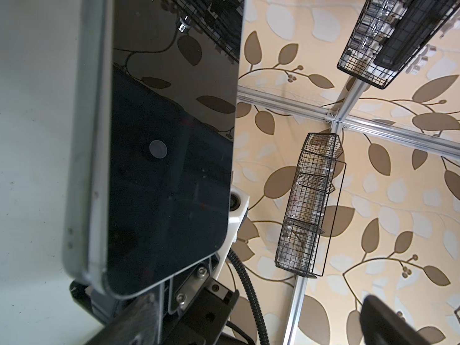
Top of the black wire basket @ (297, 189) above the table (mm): 388
